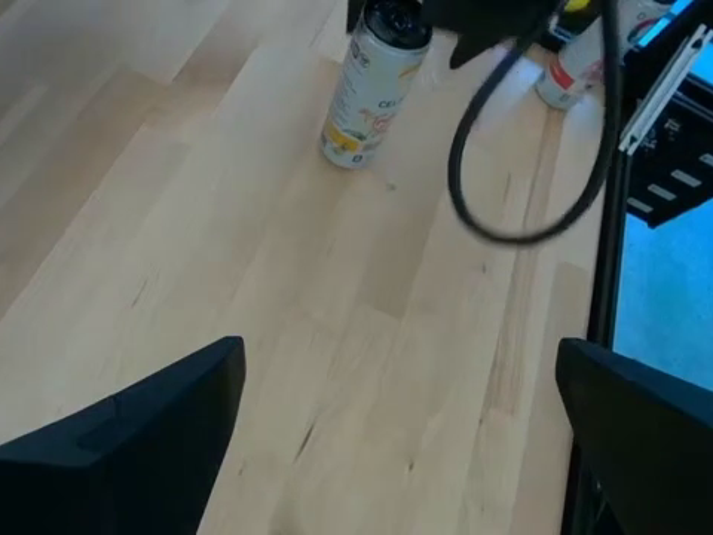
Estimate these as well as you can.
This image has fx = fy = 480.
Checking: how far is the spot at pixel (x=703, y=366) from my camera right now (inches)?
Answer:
62.6
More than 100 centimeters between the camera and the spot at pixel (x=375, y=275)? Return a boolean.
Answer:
False
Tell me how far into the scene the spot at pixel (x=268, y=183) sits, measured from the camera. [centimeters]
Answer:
44.1
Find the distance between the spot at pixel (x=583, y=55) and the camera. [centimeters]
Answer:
53.0
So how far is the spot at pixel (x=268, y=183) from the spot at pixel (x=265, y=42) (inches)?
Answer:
6.6
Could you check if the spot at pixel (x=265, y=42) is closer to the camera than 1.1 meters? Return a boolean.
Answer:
True
